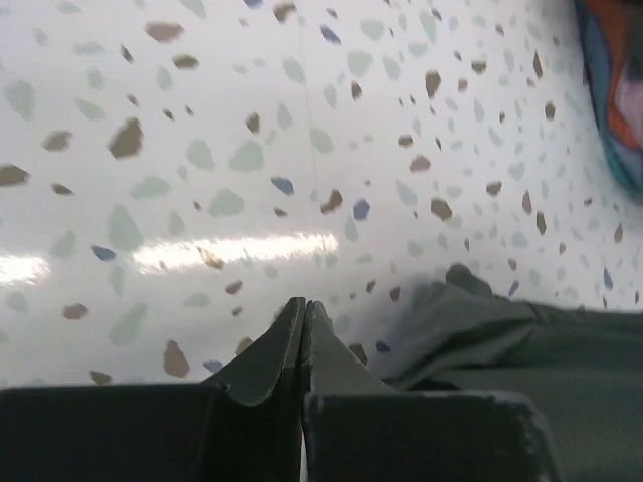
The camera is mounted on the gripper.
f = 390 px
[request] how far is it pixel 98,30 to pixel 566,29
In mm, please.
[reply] Approx. 426mm.
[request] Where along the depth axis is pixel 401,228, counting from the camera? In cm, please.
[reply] Approx. 28.3cm.
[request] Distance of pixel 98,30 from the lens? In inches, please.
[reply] Approx. 8.4in.
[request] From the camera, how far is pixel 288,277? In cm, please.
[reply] Approx. 24.3cm.
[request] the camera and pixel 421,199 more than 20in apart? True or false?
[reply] False.
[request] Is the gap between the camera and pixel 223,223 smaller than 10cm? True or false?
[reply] False.
